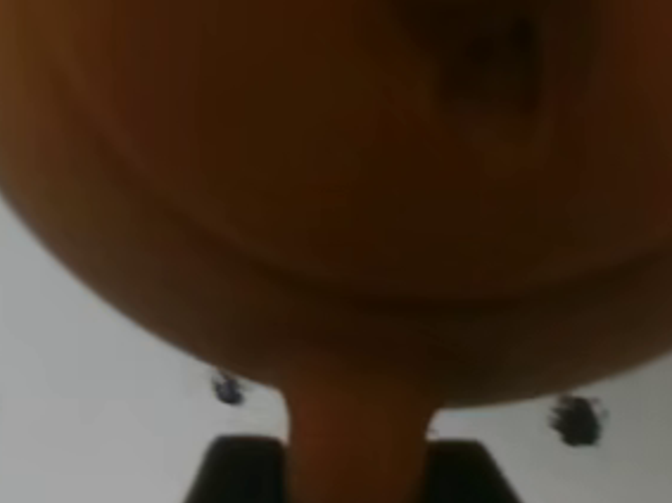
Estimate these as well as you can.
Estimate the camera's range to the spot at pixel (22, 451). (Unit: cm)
34.3 centimeters

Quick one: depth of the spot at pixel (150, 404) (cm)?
30.7 centimeters

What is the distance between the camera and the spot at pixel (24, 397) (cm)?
33.3 centimeters

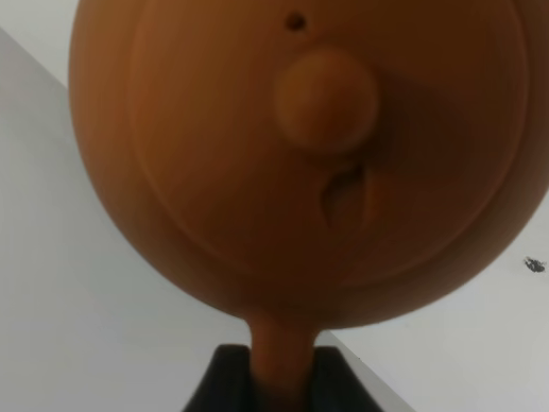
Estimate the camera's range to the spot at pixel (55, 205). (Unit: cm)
45.6 centimeters

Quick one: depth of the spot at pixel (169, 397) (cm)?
46.3 centimeters

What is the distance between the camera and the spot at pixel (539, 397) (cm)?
33.5 centimeters

